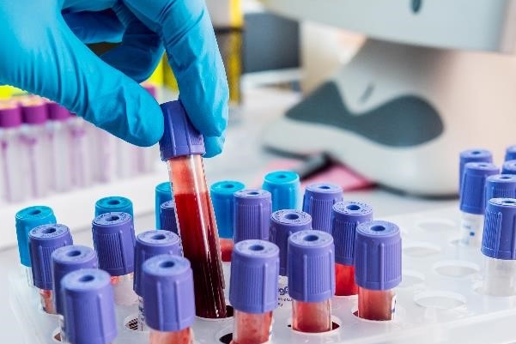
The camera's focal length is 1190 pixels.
Depth of the purple tube cap located at 167,292 from the viewer? (Unit: centimetres) Leave out the unit. 36.8
In this photo, does the point at 245,321 lie less than 90cm from the point the shot was taken from? (yes/no) Yes
how far away is the point at 48,75 from the camera in this shot
(Unit: centimetres) Leave out the unit. 41.5
If you stretched a string from the purple tube cap located at 167,292 straight to the point at 245,321, how long would it be? (Unit: centimetres) Leave out the unit. 3.3
In this picture, how far from the camera is the point at 249,294? (Unit: centimetres) Leave out the unit. 38.0
I'd like the distance from the camera to the point at 157,299. (Unit: centimetres) Leave out the unit. 36.8
